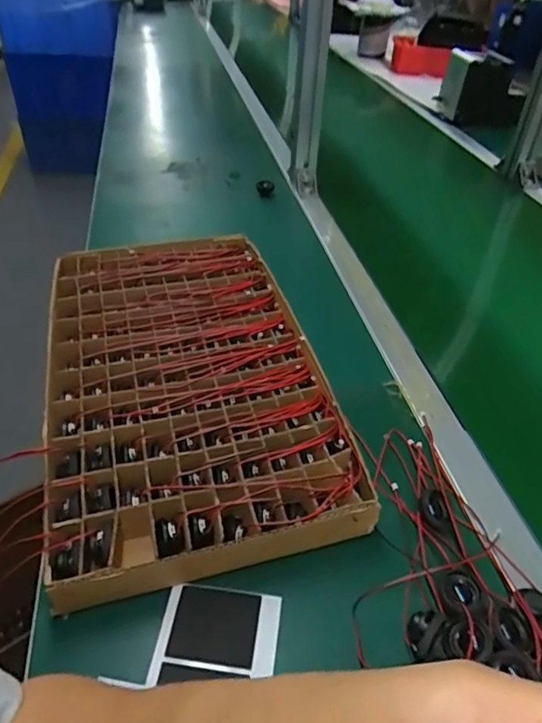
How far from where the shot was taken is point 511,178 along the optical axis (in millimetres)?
1070

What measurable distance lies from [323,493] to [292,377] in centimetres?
13.7

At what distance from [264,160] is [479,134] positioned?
2.602 feet

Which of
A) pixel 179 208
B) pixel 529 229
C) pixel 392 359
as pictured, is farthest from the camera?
pixel 529 229

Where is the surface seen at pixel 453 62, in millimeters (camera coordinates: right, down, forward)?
(468, -767, 1339)

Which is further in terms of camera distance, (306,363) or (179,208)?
(179,208)

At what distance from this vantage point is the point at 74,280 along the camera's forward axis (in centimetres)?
63.9

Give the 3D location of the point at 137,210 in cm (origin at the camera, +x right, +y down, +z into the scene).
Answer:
(-22.8, -25.9, 90.5)

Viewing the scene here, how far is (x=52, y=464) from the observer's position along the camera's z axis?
448 mm

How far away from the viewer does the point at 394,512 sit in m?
0.454

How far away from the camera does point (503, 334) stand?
129.6cm

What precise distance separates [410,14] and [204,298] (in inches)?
80.98

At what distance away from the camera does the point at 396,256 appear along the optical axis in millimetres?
1773

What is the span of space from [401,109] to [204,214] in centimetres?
92.2

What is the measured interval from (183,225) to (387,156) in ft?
2.750

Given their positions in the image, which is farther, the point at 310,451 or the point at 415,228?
the point at 415,228

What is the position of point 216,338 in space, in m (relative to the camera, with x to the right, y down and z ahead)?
(-0.058, -0.024, 0.561)

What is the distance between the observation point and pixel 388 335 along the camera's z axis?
65.5 cm

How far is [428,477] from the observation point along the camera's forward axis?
0.475 meters

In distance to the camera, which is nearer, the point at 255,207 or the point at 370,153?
the point at 255,207

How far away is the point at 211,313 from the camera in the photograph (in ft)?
1.946

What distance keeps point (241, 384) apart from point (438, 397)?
0.719 feet

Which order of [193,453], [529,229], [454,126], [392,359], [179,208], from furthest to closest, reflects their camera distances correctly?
1. [454,126]
2. [529,229]
3. [179,208]
4. [392,359]
5. [193,453]
